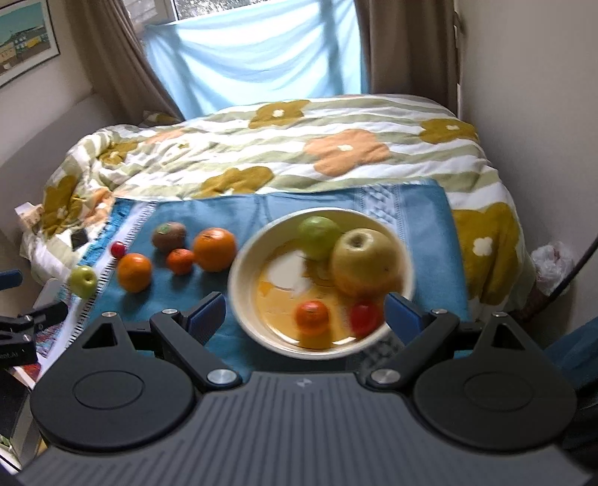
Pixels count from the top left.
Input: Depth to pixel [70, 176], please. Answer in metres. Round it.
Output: Maybe 0.89 metres.
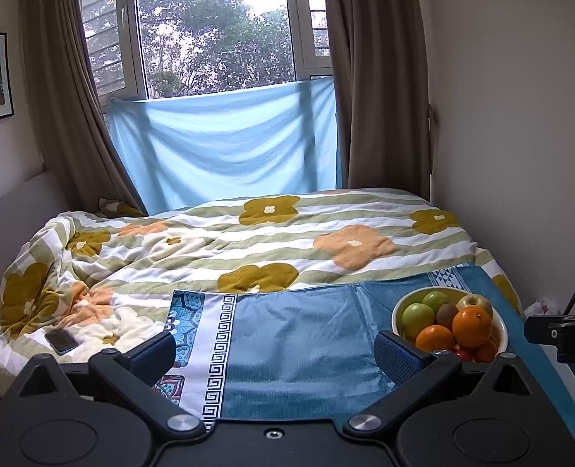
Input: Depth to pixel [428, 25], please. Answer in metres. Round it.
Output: Maybe 1.24 metres.
